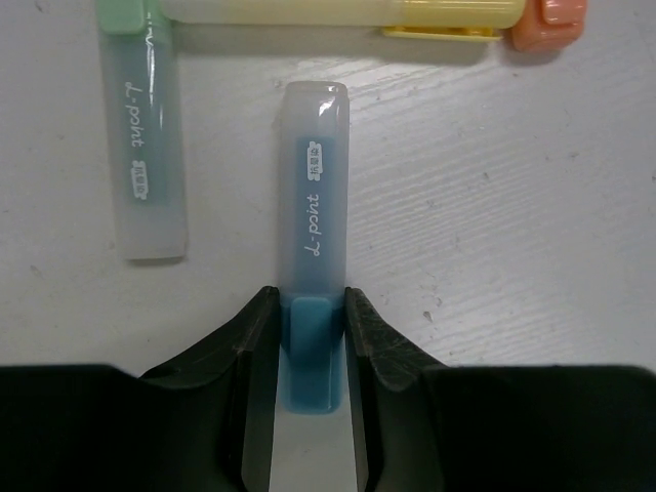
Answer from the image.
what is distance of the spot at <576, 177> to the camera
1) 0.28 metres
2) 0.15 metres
2
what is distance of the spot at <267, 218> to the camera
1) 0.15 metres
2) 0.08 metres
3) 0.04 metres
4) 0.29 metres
1
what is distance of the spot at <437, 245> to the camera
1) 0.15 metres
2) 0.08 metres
1
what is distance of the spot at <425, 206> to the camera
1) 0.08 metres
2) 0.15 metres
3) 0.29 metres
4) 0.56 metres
2
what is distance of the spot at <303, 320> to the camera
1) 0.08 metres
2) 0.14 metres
2
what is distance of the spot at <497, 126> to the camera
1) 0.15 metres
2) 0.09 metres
1
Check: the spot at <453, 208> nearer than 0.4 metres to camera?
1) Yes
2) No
1
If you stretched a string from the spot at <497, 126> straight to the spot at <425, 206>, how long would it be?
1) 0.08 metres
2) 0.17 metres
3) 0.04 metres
3
